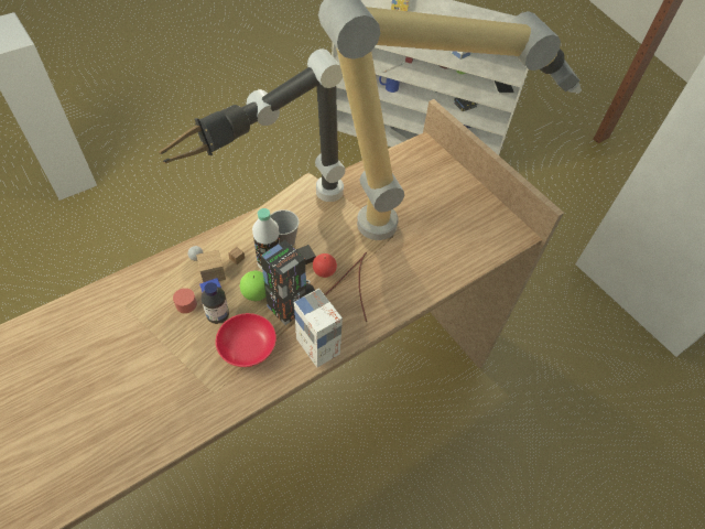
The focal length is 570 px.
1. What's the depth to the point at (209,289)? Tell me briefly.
1.32 m, roughly.
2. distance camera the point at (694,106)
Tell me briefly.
Roughly 1.82 m from the viewpoint.
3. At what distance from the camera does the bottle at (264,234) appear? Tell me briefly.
Looks like 1.39 m.
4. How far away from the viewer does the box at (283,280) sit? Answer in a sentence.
It's roughly 1.26 m from the lens.
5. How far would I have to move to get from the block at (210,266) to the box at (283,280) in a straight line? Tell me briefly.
Roughly 0.27 m.
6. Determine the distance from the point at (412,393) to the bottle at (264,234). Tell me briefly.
1.08 m
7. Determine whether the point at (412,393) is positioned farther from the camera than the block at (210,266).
yes
